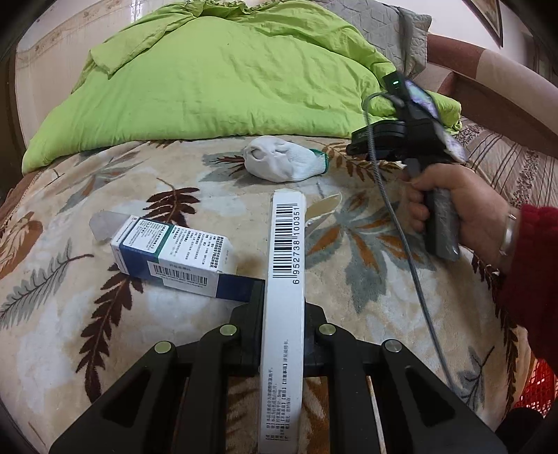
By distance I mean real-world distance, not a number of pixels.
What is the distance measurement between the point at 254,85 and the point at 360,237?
389 millimetres

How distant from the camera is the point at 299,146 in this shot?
0.252 m

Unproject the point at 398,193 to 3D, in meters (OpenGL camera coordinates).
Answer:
(0.164, 0.054, -0.256)

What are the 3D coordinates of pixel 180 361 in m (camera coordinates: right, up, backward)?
(-0.035, -0.045, -0.060)

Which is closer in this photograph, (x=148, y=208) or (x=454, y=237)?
(x=454, y=237)

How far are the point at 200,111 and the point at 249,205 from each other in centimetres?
24.6

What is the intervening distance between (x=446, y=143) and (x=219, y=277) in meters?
0.228

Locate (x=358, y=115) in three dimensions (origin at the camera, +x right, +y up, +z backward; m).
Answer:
(0.186, 0.273, -0.419)

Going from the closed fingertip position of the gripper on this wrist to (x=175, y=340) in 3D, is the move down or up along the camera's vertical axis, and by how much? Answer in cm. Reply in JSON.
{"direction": "down", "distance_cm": 3.4}

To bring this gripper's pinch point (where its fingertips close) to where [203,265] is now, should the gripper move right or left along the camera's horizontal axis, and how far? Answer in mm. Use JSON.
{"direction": "left", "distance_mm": 43}

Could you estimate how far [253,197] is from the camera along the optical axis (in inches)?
9.00

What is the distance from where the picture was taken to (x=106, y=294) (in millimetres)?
121

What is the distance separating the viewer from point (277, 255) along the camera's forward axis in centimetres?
8.2

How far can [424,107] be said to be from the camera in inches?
6.91

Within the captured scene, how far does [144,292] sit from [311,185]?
211 mm

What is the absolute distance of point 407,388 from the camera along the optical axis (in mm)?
43

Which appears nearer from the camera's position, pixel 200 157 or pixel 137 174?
pixel 137 174

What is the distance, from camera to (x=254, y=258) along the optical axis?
17.2 centimetres

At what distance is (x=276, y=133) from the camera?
0.377 m

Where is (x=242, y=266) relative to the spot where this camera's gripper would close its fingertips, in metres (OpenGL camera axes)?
(-0.027, 0.008, -0.034)

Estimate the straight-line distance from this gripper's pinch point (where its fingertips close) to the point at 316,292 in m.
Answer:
0.037

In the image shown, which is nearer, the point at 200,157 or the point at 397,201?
the point at 397,201

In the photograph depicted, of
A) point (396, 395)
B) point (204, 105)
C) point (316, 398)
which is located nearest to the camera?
point (396, 395)

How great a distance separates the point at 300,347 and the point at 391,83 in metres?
0.276

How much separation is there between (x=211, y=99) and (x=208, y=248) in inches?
13.58

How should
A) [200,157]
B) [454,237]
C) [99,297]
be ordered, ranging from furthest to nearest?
[200,157]
[454,237]
[99,297]

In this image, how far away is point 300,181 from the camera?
0.256 metres
